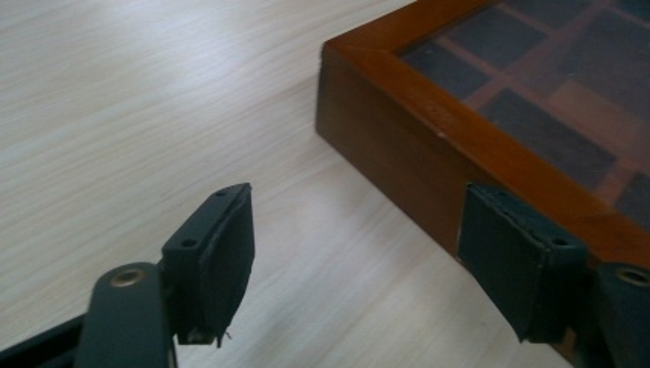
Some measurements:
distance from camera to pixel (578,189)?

4.9 inches

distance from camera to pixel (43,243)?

6.2 inches

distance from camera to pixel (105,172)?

7.2 inches

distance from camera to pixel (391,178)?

6.9 inches

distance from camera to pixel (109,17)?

10.1 inches

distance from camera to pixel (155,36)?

9.8 inches

